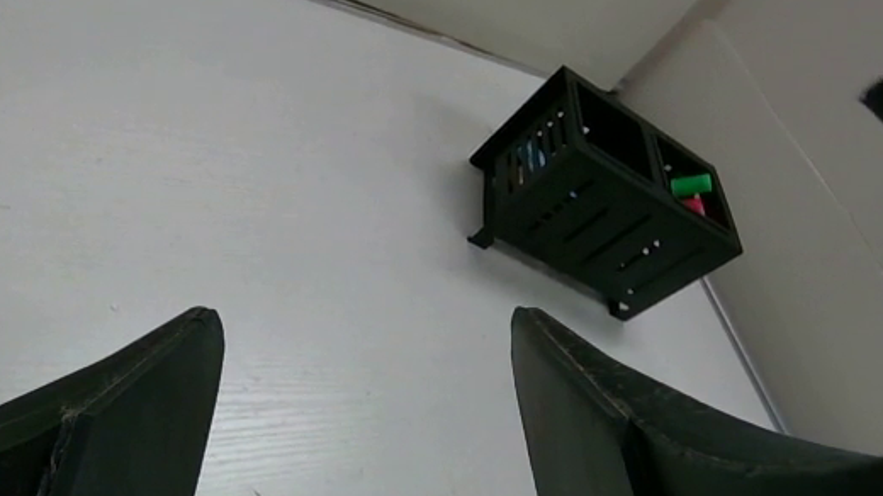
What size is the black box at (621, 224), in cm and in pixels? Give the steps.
Real size ≈ 21.5 cm
Opposite edges: (494, 134), (697, 279)
Size in pixels = √((697 - 494)² + (279 - 134)²) = 249 px
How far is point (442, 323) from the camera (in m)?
0.49
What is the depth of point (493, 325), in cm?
52.4
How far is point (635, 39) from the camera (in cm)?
86.5
